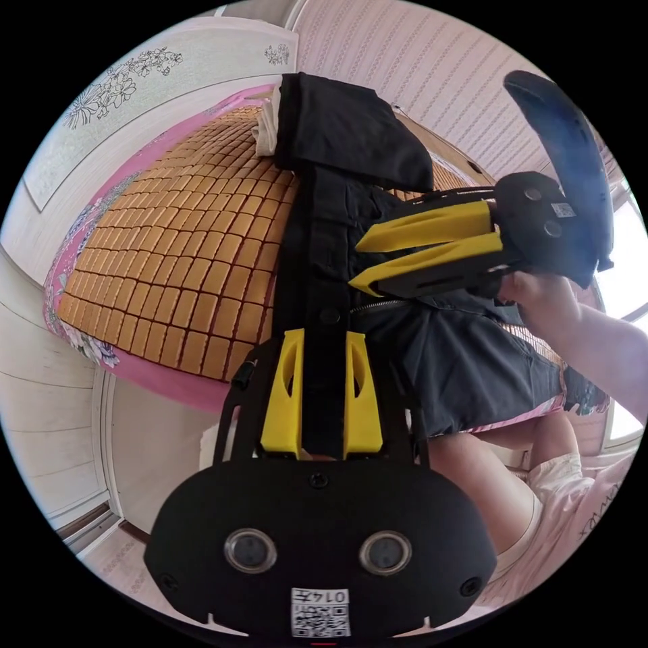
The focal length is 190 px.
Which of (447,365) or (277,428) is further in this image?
(447,365)

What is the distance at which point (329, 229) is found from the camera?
18.3cm

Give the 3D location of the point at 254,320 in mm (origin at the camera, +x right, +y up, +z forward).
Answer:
(-64, 9, 164)

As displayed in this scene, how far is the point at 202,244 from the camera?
16.7cm

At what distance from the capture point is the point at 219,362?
14.6 centimetres

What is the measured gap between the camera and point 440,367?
0.192m

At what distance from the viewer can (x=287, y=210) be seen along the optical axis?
0.206m

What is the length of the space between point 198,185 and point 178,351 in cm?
23.6

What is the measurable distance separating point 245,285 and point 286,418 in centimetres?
14.1

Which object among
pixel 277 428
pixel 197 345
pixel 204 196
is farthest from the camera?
pixel 204 196

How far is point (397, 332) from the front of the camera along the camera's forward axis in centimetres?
18.2

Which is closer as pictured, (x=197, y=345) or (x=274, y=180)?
(x=197, y=345)

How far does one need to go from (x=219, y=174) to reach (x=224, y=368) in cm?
28.0

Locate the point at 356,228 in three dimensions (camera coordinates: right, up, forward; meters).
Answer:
(0.034, 0.115, 0.195)

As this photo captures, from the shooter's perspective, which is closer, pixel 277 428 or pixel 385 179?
pixel 277 428

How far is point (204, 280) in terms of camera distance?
15.9 cm

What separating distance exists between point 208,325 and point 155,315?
0.199 ft

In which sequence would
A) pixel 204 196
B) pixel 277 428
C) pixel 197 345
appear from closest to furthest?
1. pixel 277 428
2. pixel 197 345
3. pixel 204 196

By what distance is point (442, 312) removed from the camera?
194 mm

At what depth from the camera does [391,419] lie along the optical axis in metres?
0.068

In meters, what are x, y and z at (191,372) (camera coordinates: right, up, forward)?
(-0.115, -0.036, 0.137)

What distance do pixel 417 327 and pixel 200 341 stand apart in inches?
8.24

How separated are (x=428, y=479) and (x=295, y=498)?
4.1 cm
